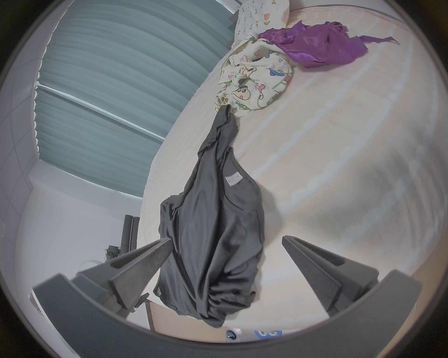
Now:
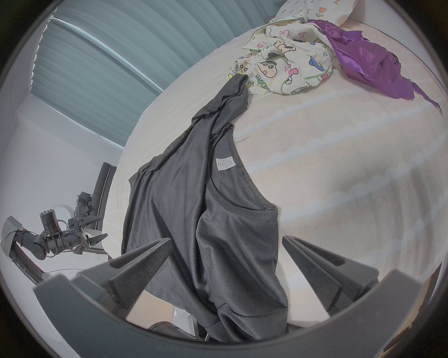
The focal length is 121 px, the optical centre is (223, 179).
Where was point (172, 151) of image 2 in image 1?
[188, 185]
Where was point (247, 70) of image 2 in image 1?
[228, 100]
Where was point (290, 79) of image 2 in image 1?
[261, 94]
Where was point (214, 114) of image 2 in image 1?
[214, 143]
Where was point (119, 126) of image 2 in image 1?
[133, 179]
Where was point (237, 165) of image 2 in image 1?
[244, 176]
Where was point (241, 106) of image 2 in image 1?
[233, 130]
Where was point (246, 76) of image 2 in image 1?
[229, 105]
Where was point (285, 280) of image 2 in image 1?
hidden
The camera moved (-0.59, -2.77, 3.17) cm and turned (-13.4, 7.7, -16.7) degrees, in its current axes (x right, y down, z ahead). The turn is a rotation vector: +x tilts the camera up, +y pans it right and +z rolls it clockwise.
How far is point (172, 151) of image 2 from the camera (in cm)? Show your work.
Same point in image 1: (188, 185)
Lens distortion: small
With the camera's turn undone = (188, 185) rotated by (13.4, -7.7, 16.7) degrees = (173, 143)
Parallax in y = 143 - 151 = -8 px, too small to triangulate
Depth by eye ≈ 30.7 cm
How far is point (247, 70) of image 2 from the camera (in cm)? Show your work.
Same point in image 1: (228, 100)
Lens distortion: too large to triangulate
Depth by eye ≈ 21.6 cm
